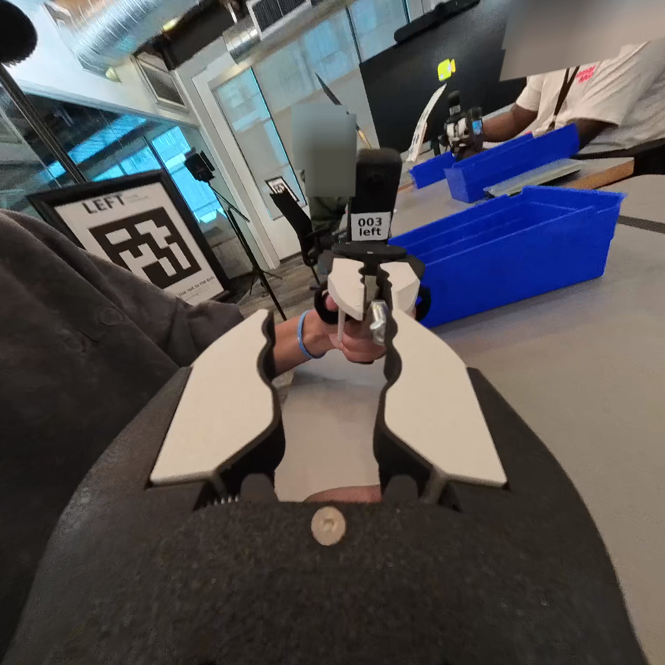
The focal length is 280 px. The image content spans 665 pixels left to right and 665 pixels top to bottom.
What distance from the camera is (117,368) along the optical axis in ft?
1.032

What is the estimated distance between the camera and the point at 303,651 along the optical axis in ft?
0.121

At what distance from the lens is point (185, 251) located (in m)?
0.642

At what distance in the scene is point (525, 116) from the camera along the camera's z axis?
50.05 inches

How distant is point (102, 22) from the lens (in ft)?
7.763

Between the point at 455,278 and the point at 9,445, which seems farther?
the point at 455,278

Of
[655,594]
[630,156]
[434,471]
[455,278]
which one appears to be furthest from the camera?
[630,156]

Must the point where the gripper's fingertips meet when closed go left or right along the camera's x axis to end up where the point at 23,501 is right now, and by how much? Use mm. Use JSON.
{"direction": "left", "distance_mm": 241}

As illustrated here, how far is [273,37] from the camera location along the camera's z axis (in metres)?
3.427

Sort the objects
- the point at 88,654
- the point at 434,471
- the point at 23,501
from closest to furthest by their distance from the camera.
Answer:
the point at 88,654 < the point at 434,471 < the point at 23,501

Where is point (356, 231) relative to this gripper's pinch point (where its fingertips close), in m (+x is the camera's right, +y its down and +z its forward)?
(0.026, -0.096, 0.147)

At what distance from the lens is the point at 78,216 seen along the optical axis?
19.78 inches

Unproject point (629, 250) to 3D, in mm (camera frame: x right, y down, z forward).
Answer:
(426, -117, 400)

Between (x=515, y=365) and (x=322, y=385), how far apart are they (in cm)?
24.4

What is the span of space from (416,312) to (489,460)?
20.1 centimetres

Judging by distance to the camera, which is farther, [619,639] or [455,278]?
[455,278]

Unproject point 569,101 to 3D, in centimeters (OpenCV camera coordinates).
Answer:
(83.5, -81.2, 98.2)

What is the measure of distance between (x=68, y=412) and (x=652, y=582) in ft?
1.446

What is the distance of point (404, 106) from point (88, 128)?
3.782m

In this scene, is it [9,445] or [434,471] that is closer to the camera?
[434,471]

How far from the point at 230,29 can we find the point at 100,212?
4402 mm

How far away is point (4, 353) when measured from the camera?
24.5cm

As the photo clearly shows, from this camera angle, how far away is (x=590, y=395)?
0.816 ft

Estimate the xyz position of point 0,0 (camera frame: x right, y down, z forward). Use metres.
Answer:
(-1.162, -1.162, 0.975)

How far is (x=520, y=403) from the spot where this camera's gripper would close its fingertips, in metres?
0.234

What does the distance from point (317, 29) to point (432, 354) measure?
18.253ft

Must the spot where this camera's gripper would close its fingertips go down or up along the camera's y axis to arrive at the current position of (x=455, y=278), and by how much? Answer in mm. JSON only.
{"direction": "up", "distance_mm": 64}
